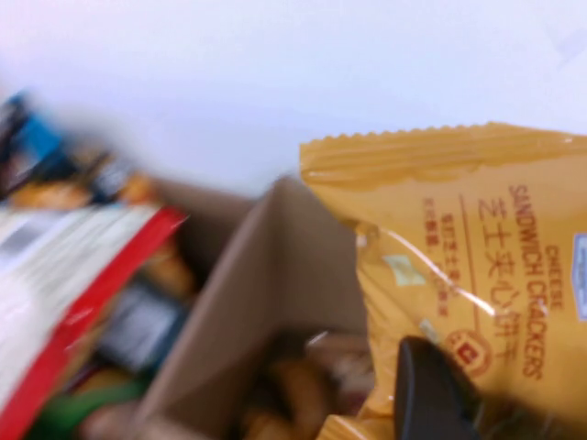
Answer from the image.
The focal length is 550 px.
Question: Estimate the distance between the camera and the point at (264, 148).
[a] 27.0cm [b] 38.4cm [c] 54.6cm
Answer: b

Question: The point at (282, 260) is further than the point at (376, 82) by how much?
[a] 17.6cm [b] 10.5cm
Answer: b

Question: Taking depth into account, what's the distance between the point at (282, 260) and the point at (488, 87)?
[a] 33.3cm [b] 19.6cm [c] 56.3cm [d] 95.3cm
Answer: b

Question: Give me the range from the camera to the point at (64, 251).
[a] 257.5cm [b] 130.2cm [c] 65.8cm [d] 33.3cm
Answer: d

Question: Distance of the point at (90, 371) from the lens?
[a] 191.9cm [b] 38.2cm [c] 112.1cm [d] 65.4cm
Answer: b

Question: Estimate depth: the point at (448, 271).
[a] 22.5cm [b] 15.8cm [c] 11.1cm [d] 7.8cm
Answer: c

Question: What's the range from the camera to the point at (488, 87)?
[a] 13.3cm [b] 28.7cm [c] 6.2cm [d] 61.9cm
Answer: b

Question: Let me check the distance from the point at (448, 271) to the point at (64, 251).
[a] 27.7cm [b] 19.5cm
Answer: a

